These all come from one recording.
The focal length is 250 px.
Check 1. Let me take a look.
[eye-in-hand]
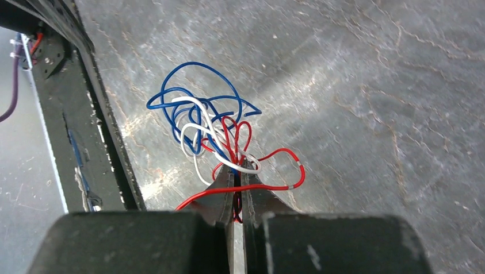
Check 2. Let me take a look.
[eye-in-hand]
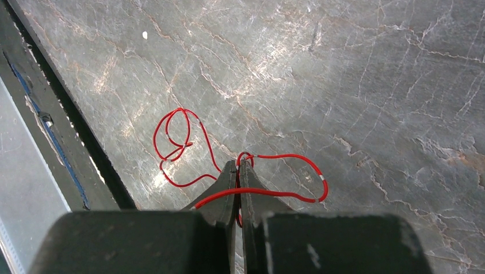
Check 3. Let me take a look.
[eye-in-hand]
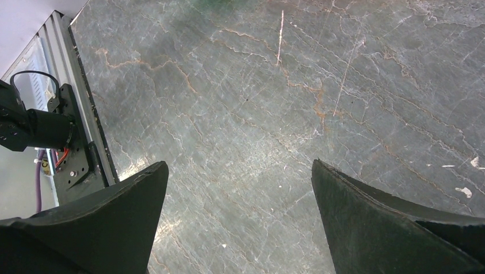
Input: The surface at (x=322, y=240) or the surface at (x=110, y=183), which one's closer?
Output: surface at (x=322, y=240)
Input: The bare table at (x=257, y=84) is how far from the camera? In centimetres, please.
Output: 29.8
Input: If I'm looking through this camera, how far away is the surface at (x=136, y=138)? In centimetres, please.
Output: 37.8
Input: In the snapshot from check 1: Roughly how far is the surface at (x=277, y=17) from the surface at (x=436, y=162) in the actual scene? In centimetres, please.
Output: 16.3
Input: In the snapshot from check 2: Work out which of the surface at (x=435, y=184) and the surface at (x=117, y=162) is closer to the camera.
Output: surface at (x=435, y=184)
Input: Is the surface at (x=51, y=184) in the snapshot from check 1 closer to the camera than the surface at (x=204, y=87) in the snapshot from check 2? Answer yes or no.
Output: no
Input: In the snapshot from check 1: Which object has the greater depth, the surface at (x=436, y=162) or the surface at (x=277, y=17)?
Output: surface at (x=277, y=17)
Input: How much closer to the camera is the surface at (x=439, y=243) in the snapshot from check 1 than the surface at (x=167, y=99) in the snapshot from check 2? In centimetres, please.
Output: 6.8
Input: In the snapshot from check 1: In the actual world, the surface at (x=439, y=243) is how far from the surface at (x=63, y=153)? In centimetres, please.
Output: 44.3
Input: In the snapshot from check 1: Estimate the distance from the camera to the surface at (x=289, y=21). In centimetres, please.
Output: 20.9
